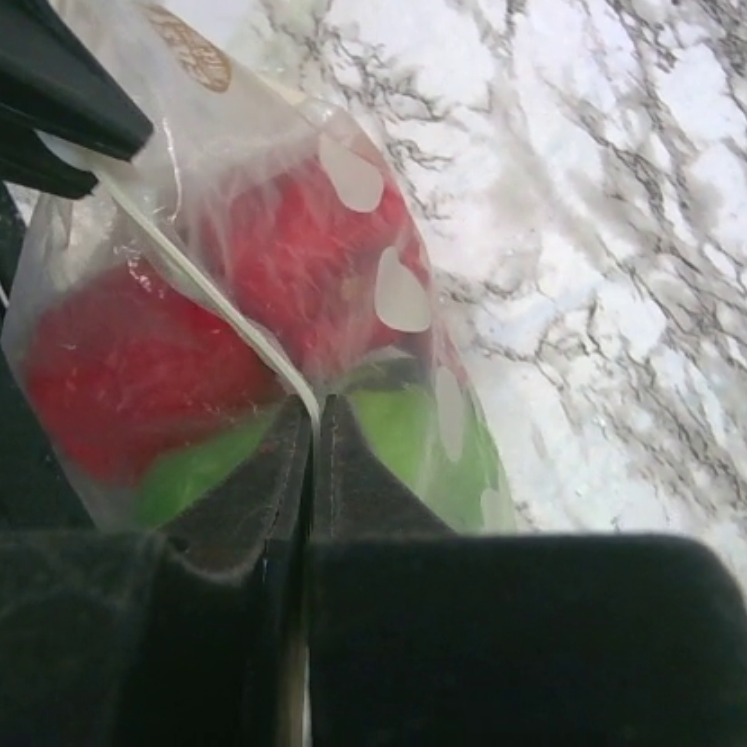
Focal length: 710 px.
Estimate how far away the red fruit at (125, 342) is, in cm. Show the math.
Real span: about 5.6 cm
Edges: (90, 282), (185, 444)
Span in pixels = sqrt((185 - 90)^2 + (444 - 282)^2) = 188 px
Depth = focal length * real span / span in pixels = 710 * 5.6 / 188 = 21.1 cm
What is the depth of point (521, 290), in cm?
37.2
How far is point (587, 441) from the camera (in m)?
0.36
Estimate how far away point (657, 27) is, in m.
0.40
